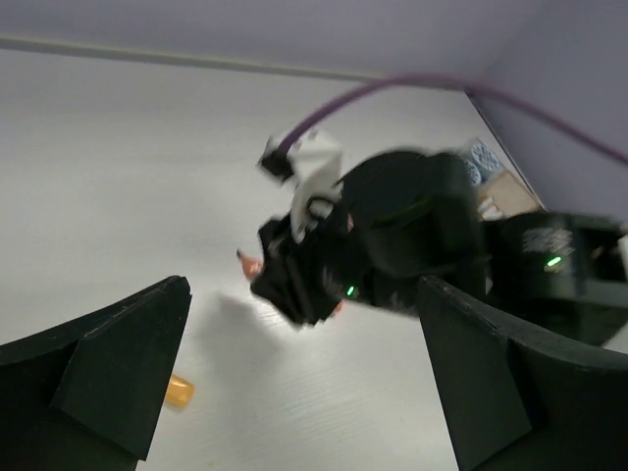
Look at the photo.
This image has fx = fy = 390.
1. the depth at pixel column 61, row 277? (Unit: inches)
14.6 in
2. the depth at pixel column 143, row 209? (Unit: inches)
17.2 in
3. the depth at pixel column 324, row 73? (Unit: inches)
27.6 in
4. the depth at pixel column 406, row 340? (Unit: inches)
19.4 in
5. the depth at pixel column 447, row 43? (Unit: inches)
30.7 in
